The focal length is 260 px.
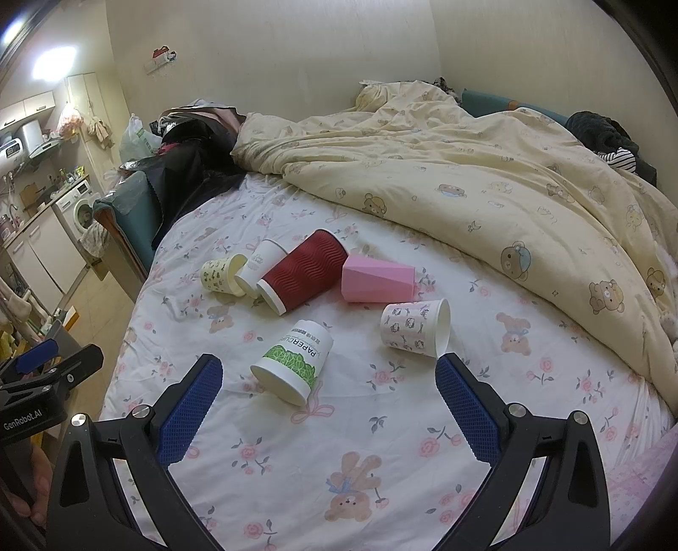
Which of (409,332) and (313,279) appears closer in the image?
(409,332)

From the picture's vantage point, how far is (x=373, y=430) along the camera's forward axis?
24.0cm

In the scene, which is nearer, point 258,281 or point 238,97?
point 258,281

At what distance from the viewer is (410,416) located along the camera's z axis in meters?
0.243

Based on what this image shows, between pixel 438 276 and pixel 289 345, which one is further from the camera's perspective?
pixel 438 276

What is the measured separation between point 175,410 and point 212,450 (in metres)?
0.241

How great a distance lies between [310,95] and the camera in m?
1.263

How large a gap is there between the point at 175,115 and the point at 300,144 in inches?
33.70

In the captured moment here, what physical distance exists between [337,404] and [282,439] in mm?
74

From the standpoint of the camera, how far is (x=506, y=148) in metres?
0.535

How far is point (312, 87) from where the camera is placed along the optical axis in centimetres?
123.0

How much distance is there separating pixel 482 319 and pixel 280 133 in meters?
1.070

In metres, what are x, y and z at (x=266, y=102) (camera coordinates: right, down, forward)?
(-0.365, -1.068, 1.253)

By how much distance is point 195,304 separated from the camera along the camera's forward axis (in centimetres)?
41.9

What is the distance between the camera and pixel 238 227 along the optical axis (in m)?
0.578

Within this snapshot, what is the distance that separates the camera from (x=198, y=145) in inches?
34.92

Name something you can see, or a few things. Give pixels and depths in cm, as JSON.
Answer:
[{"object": "dark red ribbed cup", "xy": [303, 271], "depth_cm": 36.5}, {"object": "plain white cup", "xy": [259, 265], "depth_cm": 39.2}, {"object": "cream patterned cup", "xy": [220, 276], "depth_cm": 39.2}, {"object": "cream quilt", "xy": [487, 191], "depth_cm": 40.8}, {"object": "small white patterned cup", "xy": [418, 326], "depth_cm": 26.5}, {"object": "pink faceted cup", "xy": [377, 278], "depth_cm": 33.9}]

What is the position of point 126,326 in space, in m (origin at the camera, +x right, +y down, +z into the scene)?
(-1.110, 0.242, 1.103)
